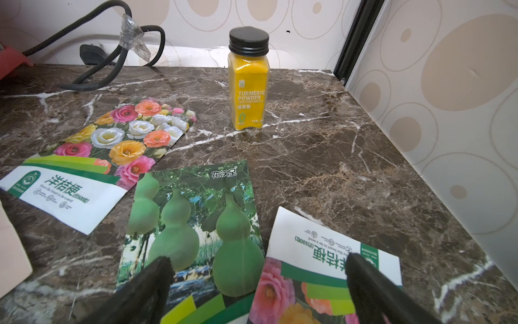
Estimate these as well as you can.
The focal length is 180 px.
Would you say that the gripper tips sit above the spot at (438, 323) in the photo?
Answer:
Yes.
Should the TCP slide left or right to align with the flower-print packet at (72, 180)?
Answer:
To grasp the flower-print packet at (72, 180), the jaws have to slide left.
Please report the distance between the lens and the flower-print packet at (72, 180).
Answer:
In this image, the depth of the flower-print packet at (72, 180) is roughly 18.3 cm.
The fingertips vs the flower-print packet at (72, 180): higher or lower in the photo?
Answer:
In the photo, the fingertips appear lower than the flower-print packet at (72, 180).
